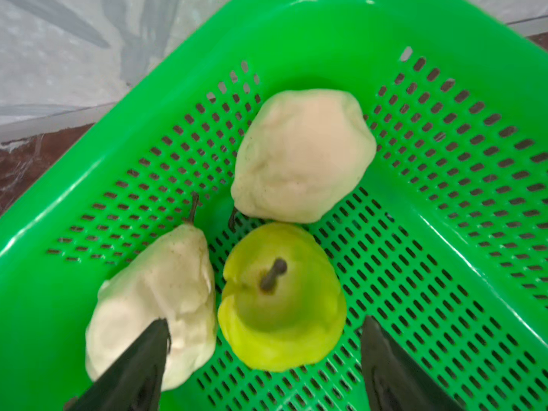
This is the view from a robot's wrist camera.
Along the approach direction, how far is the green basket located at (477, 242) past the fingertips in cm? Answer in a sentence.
The axial distance from the jaws to the green basket is 6 cm.

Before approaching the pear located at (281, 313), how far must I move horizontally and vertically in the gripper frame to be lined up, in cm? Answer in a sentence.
The sideways and vertical offset from the gripper's axis to the pear located at (281, 313) is 1 cm to the right and 2 cm down.

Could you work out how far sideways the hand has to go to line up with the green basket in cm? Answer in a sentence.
Centering the tool tip on the green basket calls for a sideways translation of 13 cm to the right.

